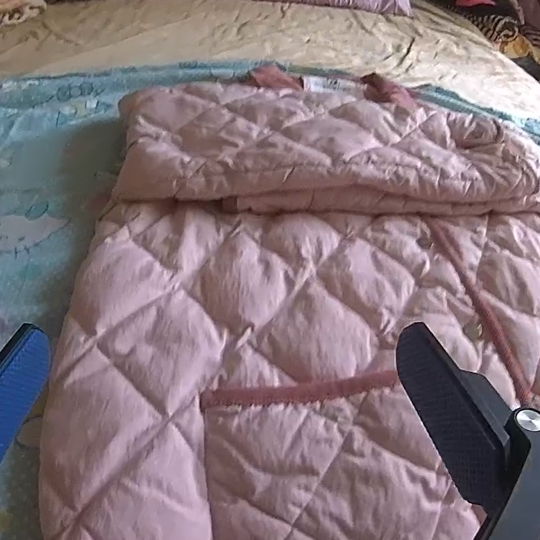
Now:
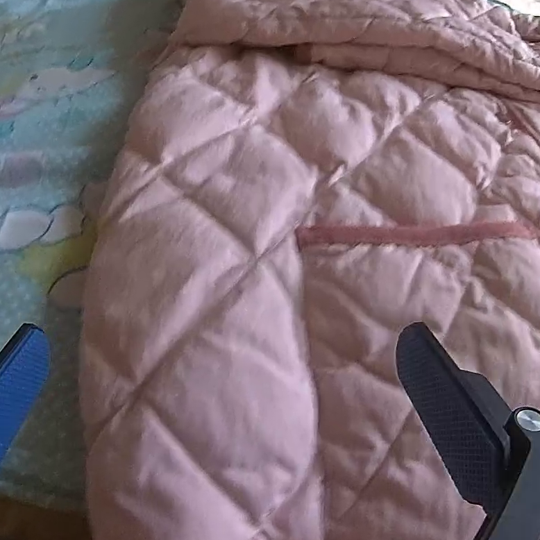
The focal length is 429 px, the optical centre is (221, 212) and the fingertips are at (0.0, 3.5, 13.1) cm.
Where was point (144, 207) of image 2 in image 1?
[82, 374]
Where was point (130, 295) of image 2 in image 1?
[72, 447]
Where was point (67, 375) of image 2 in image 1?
[31, 498]
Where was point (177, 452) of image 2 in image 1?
out of view
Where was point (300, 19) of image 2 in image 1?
[226, 174]
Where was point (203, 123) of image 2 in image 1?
[132, 295]
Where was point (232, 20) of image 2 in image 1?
[164, 180]
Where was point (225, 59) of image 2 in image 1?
[160, 214]
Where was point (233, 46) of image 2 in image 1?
[168, 201]
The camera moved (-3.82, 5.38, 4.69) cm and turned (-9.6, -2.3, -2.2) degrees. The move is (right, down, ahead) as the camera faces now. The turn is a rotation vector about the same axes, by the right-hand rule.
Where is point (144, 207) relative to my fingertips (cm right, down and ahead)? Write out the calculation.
Match in image 1: (82, 374)
Lens distortion: too large to triangulate
Estimated depth ≈ 19.3 cm
Right of the camera = (x - centre x) · depth / focal length = (144 - 221) · 19.3 / 429 = -3.5 cm
Down from the camera = (y - centre y) · depth / focal length = (207 - 212) · 19.3 / 429 = -0.2 cm
Offset = (right, down, depth) - fingertips = (-3.5, -0.2, 19.3) - (0.0, 3.5, 13.1) = (-3.5, -3.7, 6.2) cm
Between the fingers? no
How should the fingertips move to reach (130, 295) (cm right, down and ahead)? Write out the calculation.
Match in image 1: (72, 447)
Lens distortion: too large to triangulate
Estimated depth ≈ 16.2 cm
Right of the camera = (x - centre x) · depth / focal length = (130 - 221) · 16.2 / 429 = -3.4 cm
Down from the camera = (y - centre y) · depth / focal length = (295 - 212) · 16.2 / 429 = 3.1 cm
Offset = (right, down, depth) - fingertips = (-3.4, 3.1, 16.2) - (0.0, 3.5, 13.1) = (-3.4, -0.4, 3.1) cm
Between the fingers? no
